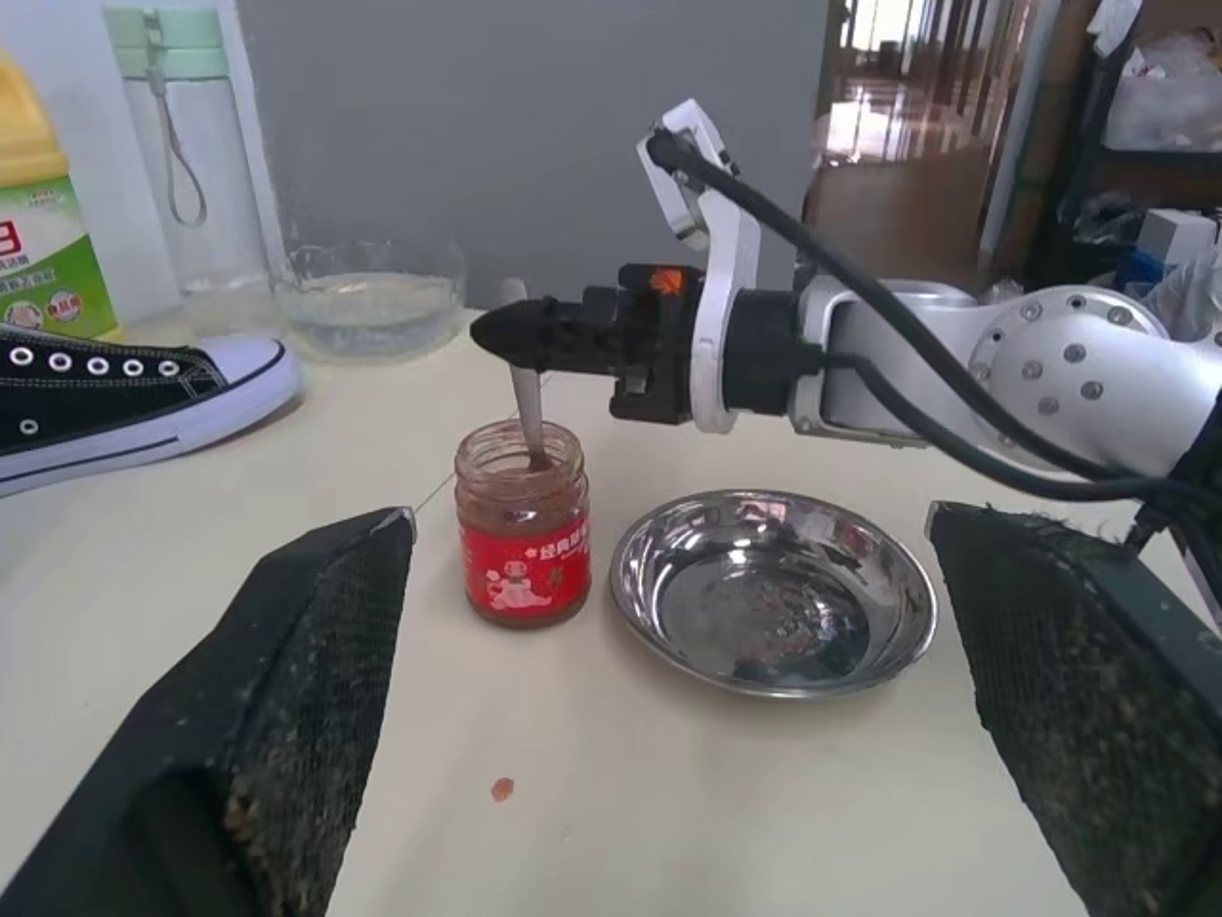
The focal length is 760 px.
Taking depth into account, the round steel dish and the reddish jam are 133 mm apart.
The round steel dish is roughly 140 mm across.
Between the open jam jar and the spoon, the distance is 49 mm.
The length of the reddish jam is about 90 mm.
Based on the photo, the length of the open jam jar is estimated at 90 mm.
The estimated width of the open jam jar is 53 mm.
